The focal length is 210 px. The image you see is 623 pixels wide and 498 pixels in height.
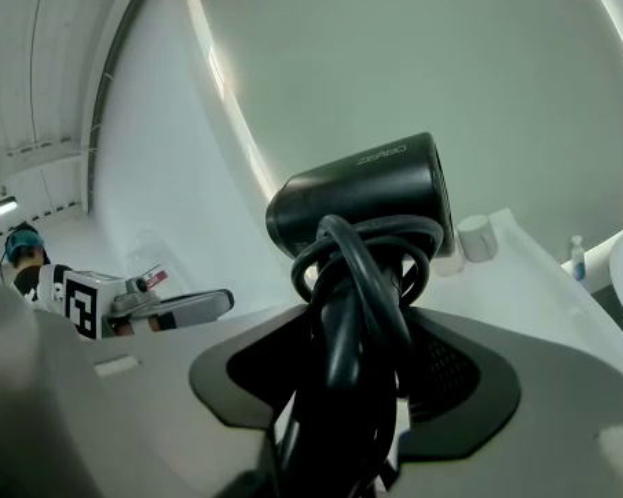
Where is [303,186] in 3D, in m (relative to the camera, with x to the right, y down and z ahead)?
(-0.006, -0.041, 0.136)

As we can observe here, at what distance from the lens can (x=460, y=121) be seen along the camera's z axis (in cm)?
42.5

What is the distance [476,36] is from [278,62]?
0.683m

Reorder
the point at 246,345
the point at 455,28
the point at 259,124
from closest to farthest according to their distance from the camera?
the point at 246,345, the point at 455,28, the point at 259,124

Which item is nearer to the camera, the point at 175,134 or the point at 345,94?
the point at 345,94

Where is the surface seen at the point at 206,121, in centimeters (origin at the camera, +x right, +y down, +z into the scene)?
(-43.2, -46.9, 69.9)

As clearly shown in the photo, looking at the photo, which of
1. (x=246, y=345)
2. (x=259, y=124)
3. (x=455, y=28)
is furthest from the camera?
(x=259, y=124)

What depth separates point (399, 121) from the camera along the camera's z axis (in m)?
0.512

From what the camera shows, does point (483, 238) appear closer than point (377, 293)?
No

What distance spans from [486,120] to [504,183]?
0.678ft

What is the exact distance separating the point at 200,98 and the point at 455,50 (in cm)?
93.4

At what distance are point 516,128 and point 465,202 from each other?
286 millimetres

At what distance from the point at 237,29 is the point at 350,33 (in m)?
0.534

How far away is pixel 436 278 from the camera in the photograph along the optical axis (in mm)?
455

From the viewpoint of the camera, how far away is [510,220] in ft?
1.212

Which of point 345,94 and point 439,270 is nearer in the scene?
point 439,270

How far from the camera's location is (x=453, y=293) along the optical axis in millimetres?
391

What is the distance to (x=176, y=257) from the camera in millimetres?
1285

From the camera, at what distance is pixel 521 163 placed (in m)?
0.381

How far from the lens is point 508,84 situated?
0.297 meters

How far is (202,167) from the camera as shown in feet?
2.661

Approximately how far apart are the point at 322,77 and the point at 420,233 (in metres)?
0.718

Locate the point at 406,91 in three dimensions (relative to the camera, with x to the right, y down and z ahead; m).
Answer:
(0.267, -0.465, 0.457)
